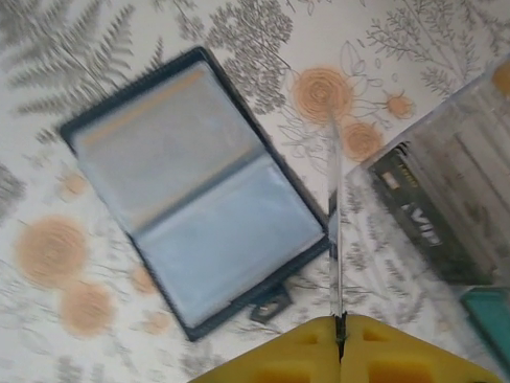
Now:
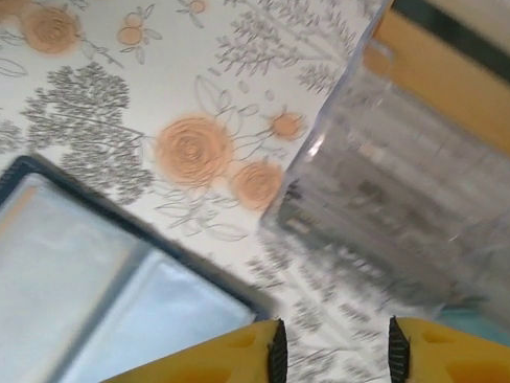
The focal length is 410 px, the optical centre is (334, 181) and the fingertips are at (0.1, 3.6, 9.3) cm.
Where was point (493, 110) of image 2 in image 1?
out of view
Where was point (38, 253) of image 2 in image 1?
[188, 120]
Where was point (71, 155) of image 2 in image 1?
[233, 61]
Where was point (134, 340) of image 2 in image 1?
[229, 213]
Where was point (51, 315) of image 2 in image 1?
[180, 169]
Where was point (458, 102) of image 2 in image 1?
out of view
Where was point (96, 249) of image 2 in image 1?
[230, 135]
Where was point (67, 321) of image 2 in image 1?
[189, 178]
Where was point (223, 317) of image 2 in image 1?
[301, 226]
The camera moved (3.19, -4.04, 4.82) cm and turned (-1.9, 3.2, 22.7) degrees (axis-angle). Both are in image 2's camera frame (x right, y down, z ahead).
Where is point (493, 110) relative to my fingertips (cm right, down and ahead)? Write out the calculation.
Match in image 1: out of view, so can't triangulate
Depth ~ 15.6 cm
Right of the camera = (x - centre x) * depth / focal length = (493 - 334) * 15.6 / 410 = 6.0 cm
Down from the camera = (y - centre y) * depth / focal length = (110 - 181) * 15.6 / 410 = -2.7 cm
Offset = (right, down, depth) - fingertips = (6.0, -2.7, 15.6) - (0.1, 3.6, 9.3) = (5.9, -6.3, 6.3) cm
Would closing now pinch that exact spot? no
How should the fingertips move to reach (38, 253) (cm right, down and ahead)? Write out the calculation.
Match in image 1: (188, 120)
Lens distortion: small
Corrected for the turn = (188, 120) rotated by (1.9, -3.2, -22.7) degrees = (146, 172)
Shift in x = 146 - 38 = 108 px
Pixels from centre = 146 - 334 = -188 px
Depth = (focal length * move right - pixels from centre * move ahead) / shift = (410 * 3.19 - (-188) * 4.82) / 108 = (1307.9 - (-906.16)) / 108 = 2214.06 / 108 = 20.5 cm
Right of the camera ~ -15.0 cm
Down from the camera ~ 3.7 cm
Offset = (right, down, depth) - fingertips = (-15.0, 3.7, 20.5) - (0.1, 3.6, 9.3) = (-15.1, 0.1, 11.2) cm
Would closing now pinch that exact spot? no
